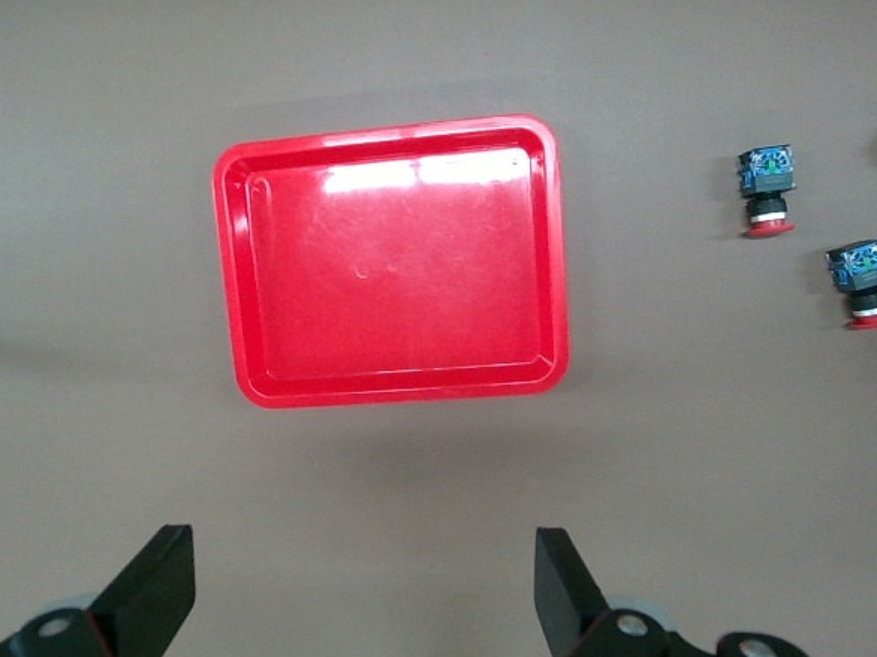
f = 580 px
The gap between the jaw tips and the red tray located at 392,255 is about 44.1 cm.
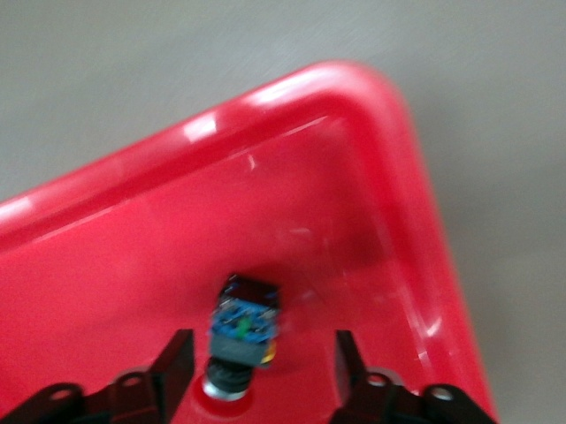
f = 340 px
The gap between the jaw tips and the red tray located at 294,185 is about 8.5 cm.
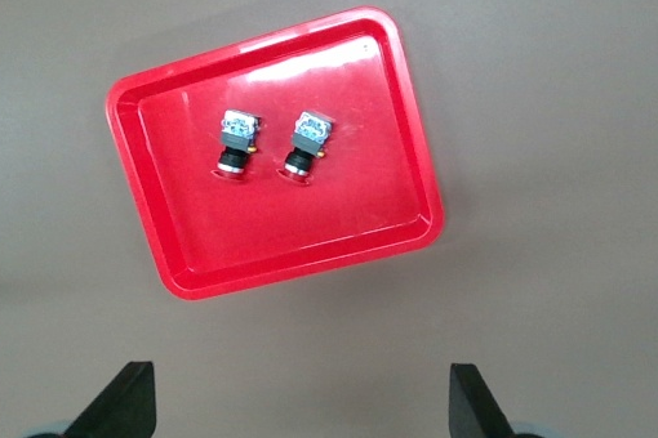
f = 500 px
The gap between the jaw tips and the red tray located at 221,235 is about 45.0 cm.
